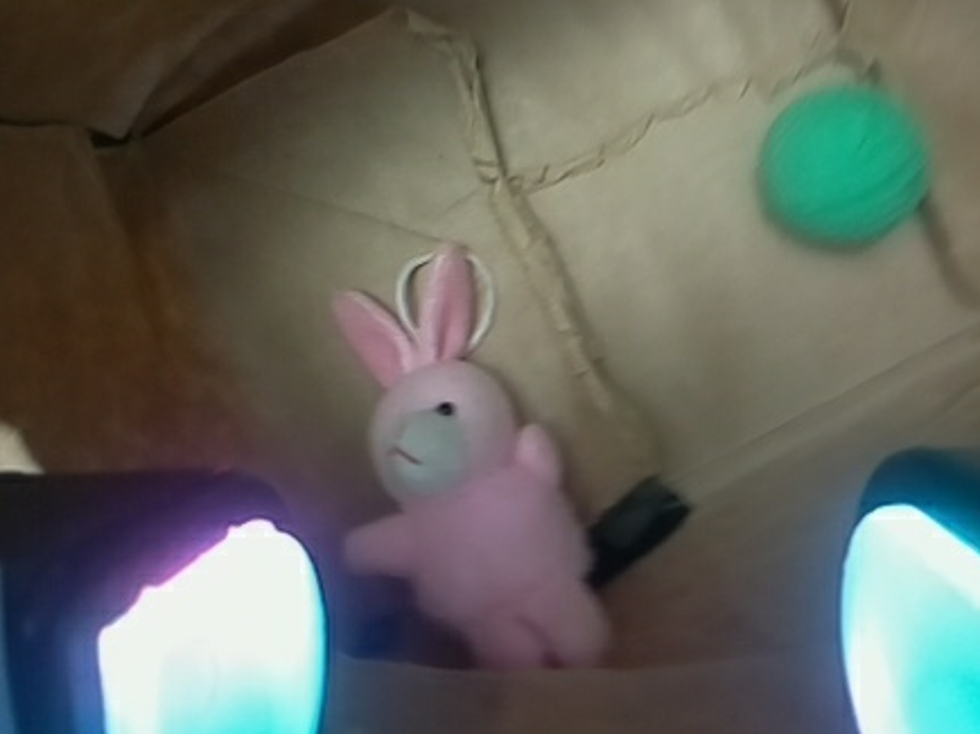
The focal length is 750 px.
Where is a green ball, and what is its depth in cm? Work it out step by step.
Position in the image: (843, 156)
Edges: (759, 164), (926, 164)
Apparent size = 926 - 759 = 167 px
Real size: about 4.0 cm
Distance = focal length * real size / apparent size = 750 * 4.0 / 167 = 18.0 cm
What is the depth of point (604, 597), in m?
0.19
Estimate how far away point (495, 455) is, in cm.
17.9
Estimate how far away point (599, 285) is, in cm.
21.1
